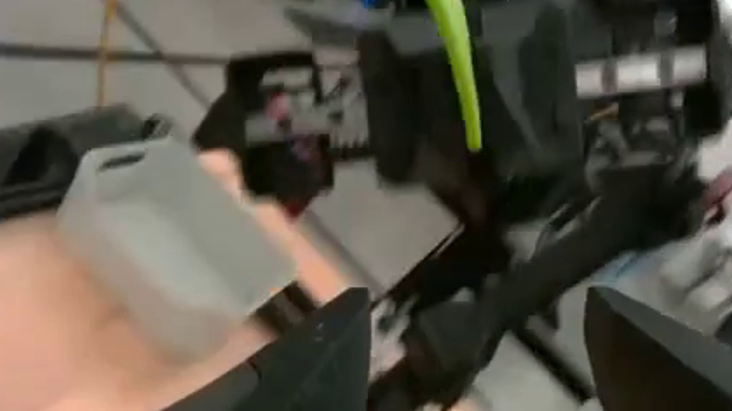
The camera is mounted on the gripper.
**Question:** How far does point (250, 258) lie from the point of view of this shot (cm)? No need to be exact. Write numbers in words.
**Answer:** Sixty centimetres

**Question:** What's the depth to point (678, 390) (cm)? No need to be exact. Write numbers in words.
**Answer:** Seven centimetres

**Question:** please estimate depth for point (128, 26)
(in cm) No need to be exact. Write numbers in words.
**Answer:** Two hundred sixty-nine centimetres

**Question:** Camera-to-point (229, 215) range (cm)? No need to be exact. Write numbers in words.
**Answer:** Sixty centimetres

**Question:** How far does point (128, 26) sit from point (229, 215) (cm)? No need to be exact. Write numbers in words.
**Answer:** Two hundred forty-three centimetres

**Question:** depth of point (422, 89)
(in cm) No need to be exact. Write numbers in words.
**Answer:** Nineteen centimetres

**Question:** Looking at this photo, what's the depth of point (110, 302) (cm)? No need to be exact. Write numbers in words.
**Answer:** Fifty-one centimetres

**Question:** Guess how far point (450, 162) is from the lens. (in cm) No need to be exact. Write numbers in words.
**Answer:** Nineteen centimetres

